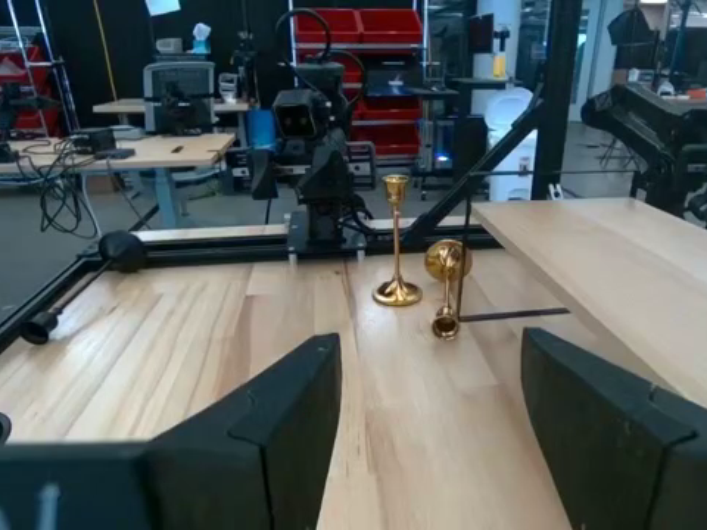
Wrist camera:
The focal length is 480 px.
Relative to the camera, the point at [532, 505] sits at a depth of 0.33 m.
The point at [67, 64] sits 4.33 m from the camera.
The depth of the point at [376, 421] is 0.42 m.
The distance separating the point at [594, 371] and the point at [357, 256] is roughly 0.70 m.
The point at [357, 256] is at a depth of 0.77 m.
